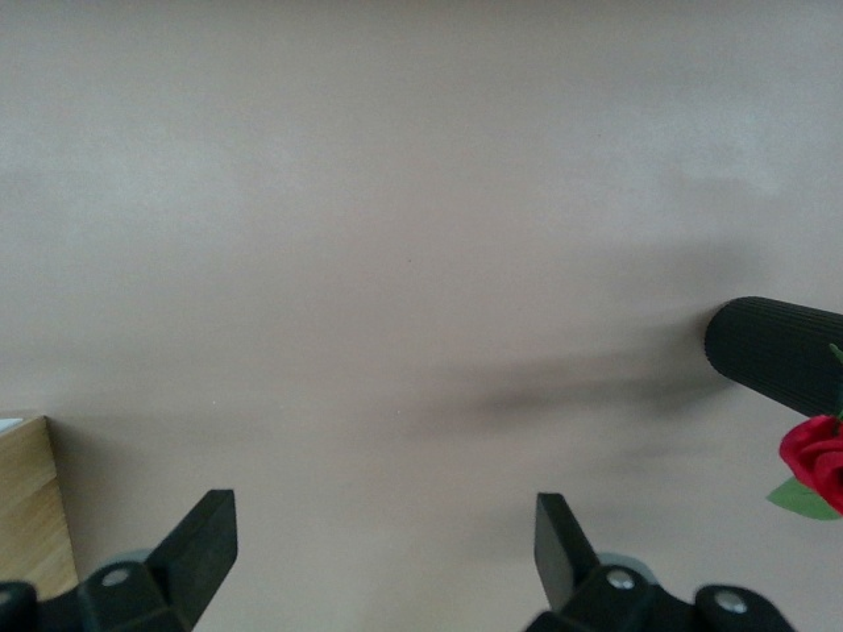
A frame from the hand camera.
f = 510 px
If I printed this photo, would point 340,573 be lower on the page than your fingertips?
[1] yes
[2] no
[1] yes
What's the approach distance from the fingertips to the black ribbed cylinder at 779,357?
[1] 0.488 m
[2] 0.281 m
[2] 0.281 m
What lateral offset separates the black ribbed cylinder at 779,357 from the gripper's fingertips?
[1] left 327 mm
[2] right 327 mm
[2] right 327 mm
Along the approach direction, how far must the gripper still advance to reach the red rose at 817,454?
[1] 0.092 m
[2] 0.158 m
[1] 0.092 m
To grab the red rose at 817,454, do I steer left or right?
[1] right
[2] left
[1] right
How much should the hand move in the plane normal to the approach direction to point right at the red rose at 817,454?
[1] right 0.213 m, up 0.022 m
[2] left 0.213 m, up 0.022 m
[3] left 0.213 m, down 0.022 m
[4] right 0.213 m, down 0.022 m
[4] right 0.213 m, down 0.022 m
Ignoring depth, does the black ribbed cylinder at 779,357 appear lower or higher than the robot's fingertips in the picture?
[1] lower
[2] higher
[2] higher
